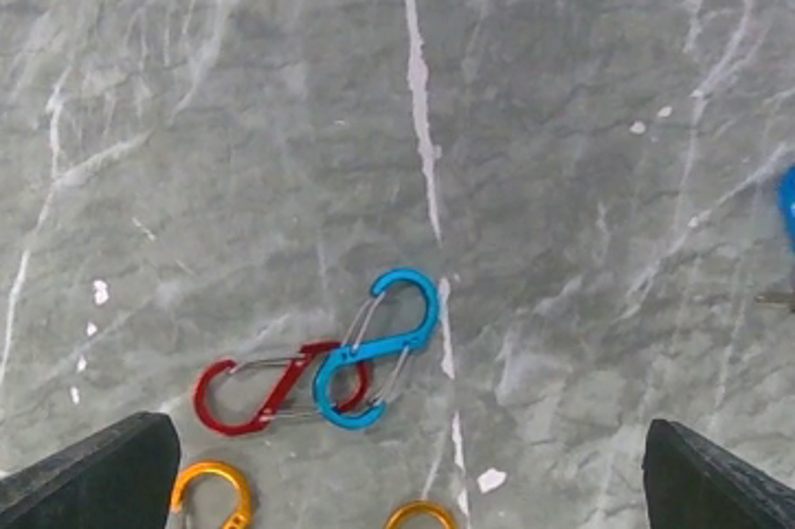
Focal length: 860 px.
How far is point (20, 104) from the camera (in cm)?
24.9
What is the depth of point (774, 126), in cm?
28.3
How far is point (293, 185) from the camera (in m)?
0.260
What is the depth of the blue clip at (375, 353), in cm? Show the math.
True span ≈ 5.1 cm
Endpoints: (331, 419), (426, 277)
Span in the image = sqrt((426 - 331)^2 + (419 - 277)^2) = 171 px
Depth = focal length * true span / span in the image = 860 * 5.1 / 171 = 25.6 cm
